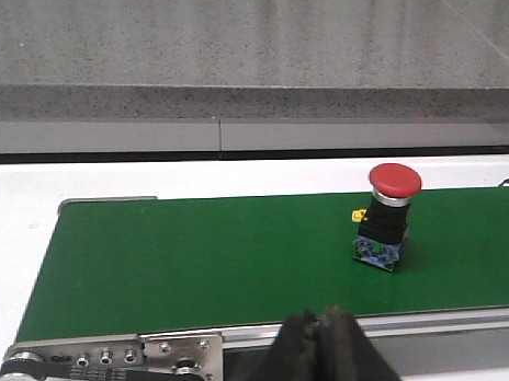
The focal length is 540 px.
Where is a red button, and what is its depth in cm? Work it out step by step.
Pixel: (396, 180)
Opposite edges: (370, 180), (421, 180)
Size in pixels = 421 − 370 = 51 px
Real size ≈ 3.7 cm
Distance = focal length × real size / size in pixels = 540 × 3.7 / 51 = 39.2 cm
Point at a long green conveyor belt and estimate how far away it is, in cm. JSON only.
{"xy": [147, 266], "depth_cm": 40.2}
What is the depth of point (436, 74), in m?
0.665
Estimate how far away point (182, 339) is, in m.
0.356
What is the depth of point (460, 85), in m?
0.644
